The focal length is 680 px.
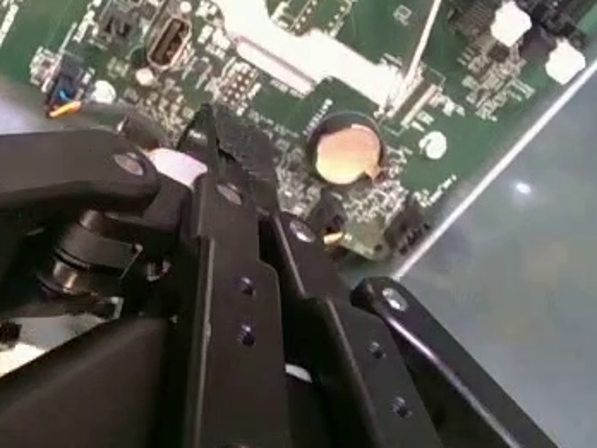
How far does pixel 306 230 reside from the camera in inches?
5.25

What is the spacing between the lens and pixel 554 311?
26.0 centimetres

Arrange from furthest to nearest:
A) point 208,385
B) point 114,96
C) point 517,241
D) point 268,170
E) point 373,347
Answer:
point 517,241 > point 114,96 > point 268,170 > point 373,347 > point 208,385

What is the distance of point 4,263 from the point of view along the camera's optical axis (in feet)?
0.307

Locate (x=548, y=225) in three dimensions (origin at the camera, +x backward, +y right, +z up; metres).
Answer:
(-0.230, 0.078, 0.000)

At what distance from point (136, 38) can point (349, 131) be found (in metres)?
0.066

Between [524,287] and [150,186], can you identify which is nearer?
[150,186]

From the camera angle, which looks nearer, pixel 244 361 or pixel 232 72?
pixel 244 361

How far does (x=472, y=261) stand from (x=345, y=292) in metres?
0.126

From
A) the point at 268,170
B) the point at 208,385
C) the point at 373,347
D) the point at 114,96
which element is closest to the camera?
the point at 208,385

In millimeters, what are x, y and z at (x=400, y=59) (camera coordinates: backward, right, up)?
(-194, 28, 46)

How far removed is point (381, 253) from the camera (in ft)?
0.768

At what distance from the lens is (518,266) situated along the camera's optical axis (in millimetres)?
241

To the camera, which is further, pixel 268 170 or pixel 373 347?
pixel 268 170

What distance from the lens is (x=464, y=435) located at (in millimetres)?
109

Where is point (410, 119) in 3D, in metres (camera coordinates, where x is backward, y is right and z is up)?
(-0.206, 0.033, 0.031)

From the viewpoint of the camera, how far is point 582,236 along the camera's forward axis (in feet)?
0.773

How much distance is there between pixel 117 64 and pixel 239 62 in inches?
1.32

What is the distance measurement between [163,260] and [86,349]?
1.48 inches

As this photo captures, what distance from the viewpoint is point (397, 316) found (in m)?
0.117

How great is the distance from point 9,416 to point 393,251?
17.8 centimetres

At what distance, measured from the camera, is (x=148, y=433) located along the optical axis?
7.1cm

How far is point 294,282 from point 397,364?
0.024 meters
